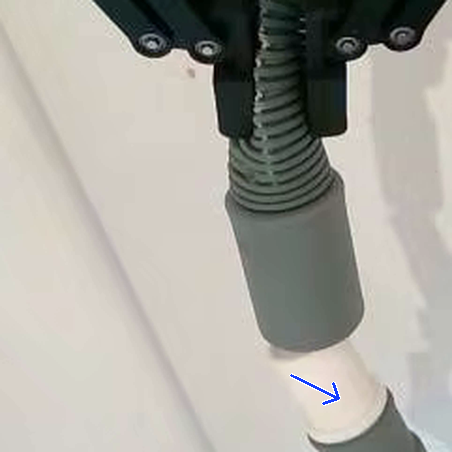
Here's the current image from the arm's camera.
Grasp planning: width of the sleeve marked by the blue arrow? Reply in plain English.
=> 0.020 m
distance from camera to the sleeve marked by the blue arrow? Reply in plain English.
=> I'd estimate 0.189 m.
